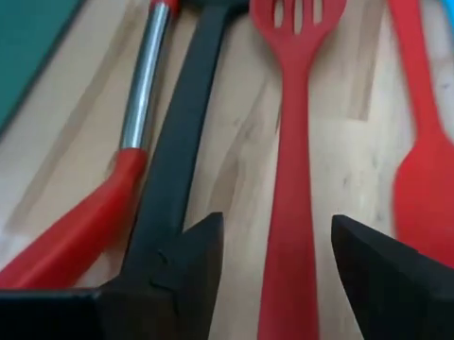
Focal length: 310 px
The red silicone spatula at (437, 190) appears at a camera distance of 13.3 centimetres.
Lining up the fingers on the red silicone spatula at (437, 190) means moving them 7.2 centimetres right and 0.3 centimetres up.
